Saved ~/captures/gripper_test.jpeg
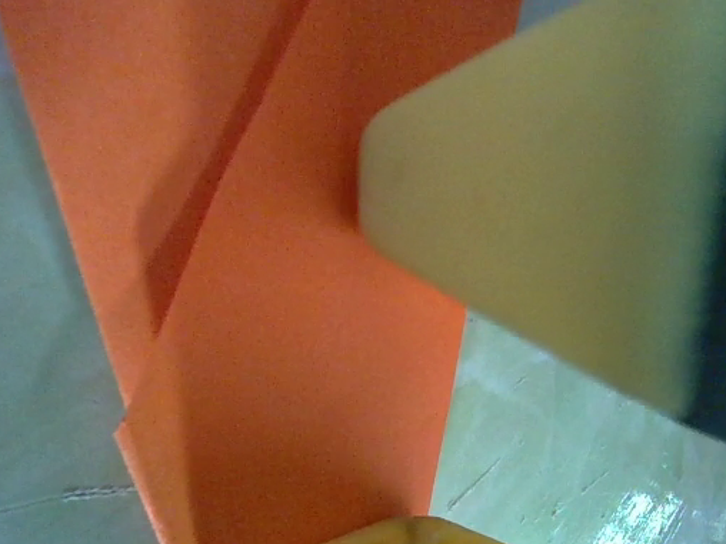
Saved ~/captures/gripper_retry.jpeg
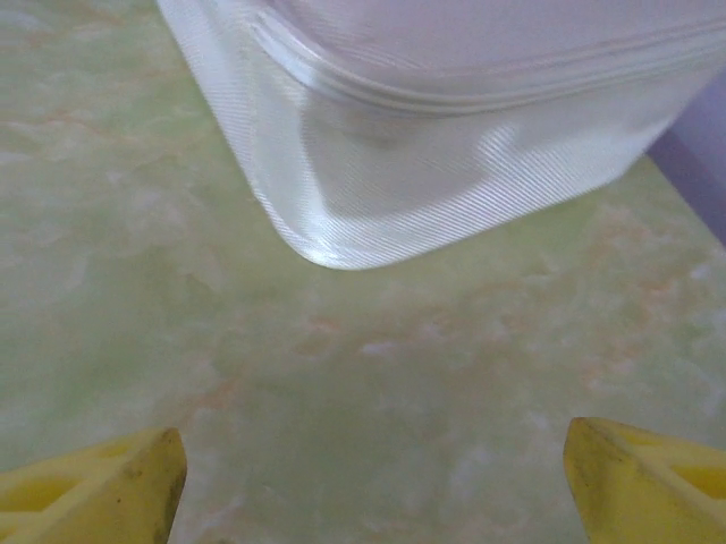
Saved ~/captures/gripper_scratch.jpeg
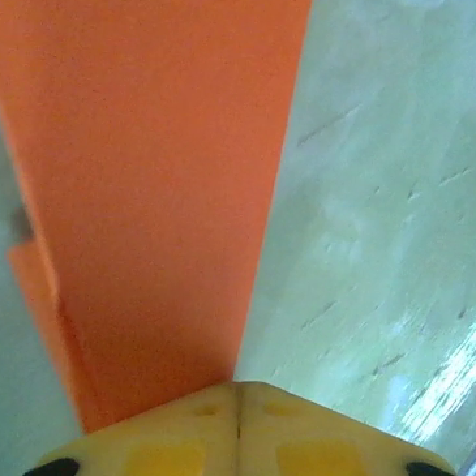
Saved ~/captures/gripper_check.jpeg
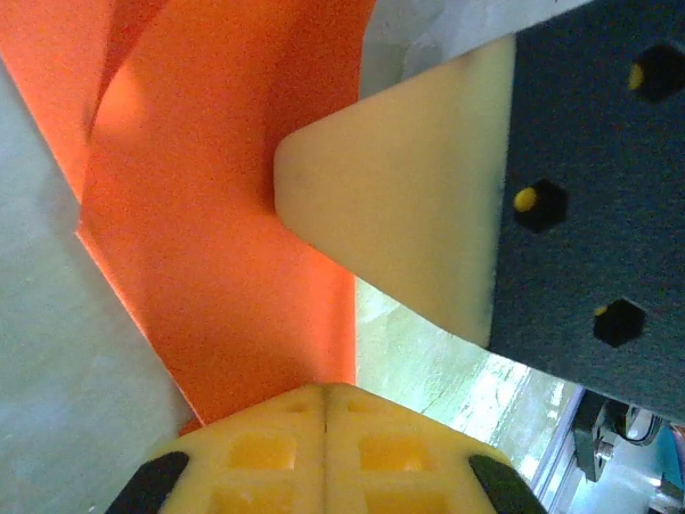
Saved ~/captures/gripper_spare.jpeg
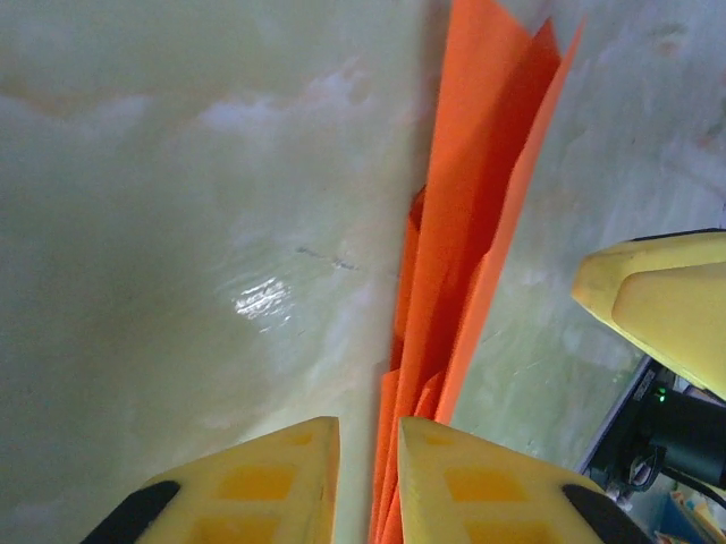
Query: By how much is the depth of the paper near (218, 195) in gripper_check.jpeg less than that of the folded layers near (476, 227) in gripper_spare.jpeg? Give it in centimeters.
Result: 7.6 centimeters
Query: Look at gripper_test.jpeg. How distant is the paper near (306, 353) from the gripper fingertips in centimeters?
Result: 3.9 centimeters
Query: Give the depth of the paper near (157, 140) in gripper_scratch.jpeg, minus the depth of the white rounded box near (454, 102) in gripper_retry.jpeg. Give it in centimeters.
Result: -5.5 centimeters
